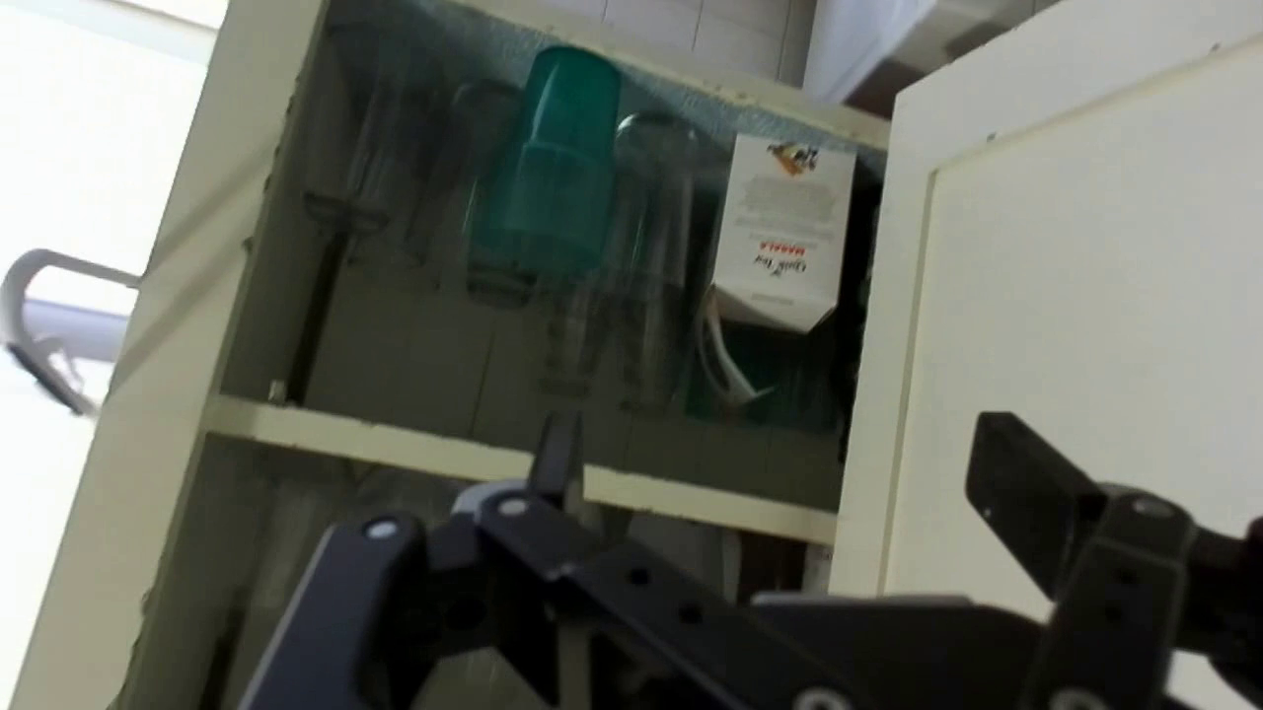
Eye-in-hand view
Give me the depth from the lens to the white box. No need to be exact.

55 cm.

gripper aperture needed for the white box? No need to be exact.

10 cm.

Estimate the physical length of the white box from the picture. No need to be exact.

14 cm.

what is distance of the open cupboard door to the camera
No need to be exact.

35 cm.

